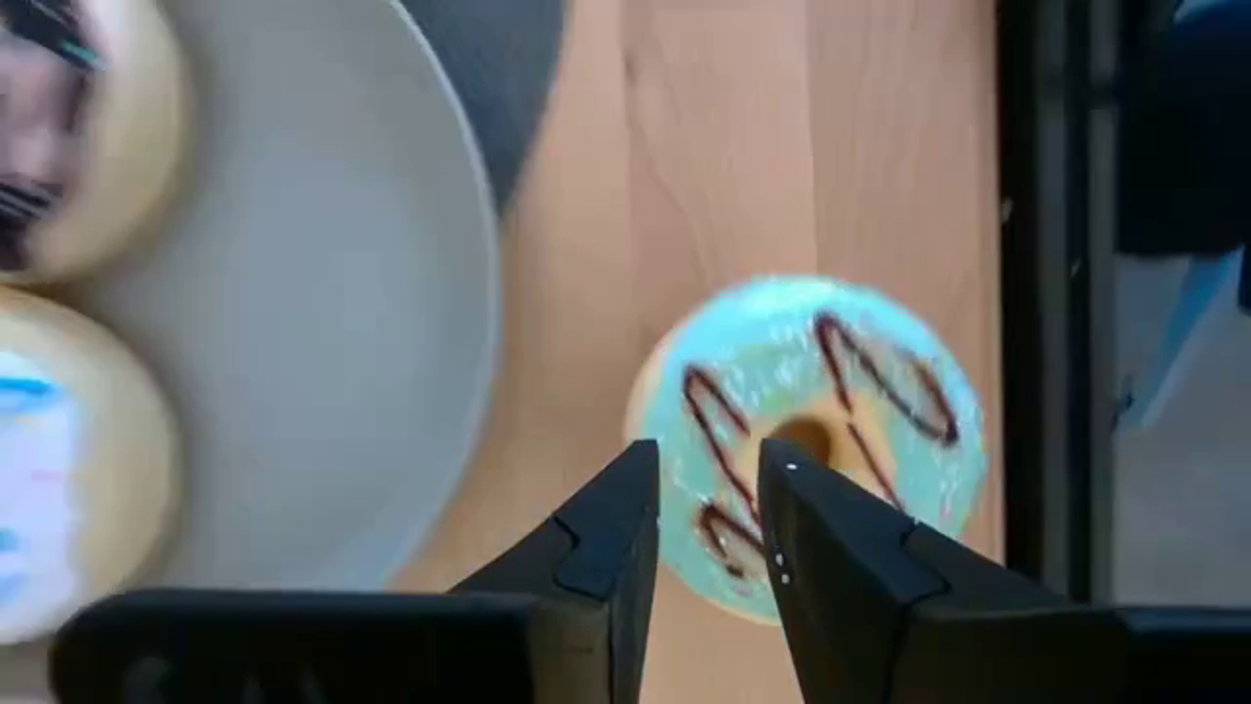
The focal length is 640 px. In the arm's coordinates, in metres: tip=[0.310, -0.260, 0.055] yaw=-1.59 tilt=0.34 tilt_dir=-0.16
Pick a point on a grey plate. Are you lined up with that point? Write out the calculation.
Grey plate: at (301, 306)
Going straight down, the gripper lands at: (680, 455)
Offset right in the image ~ -0.085 m
Offset up in the image ~ 0.031 m
Image right, in the arm's axes = (cos(yaw), sin(yaw)) = (cos(-1.59), sin(-1.59)) = (-0.019, -1.000)
Image up, in the arm's axes = (-sin(yaw), cos(yaw)) = (1.000, -0.019)
Move = offset right * image right + offset up * image up = -0.085 * (-0.019, -1.000) + 0.031 * (1.000, -0.019) = (0.033, 0.084) m
Target = tip + move = (0.310, -0.260) + (0.033, 0.084) = (0.343, -0.176) m
Distance to move = sqrt(0.033**2 + 0.084**2) = 0.090 m
Lined up (within 0.02 m)? 0.090 >= 0.02, so no
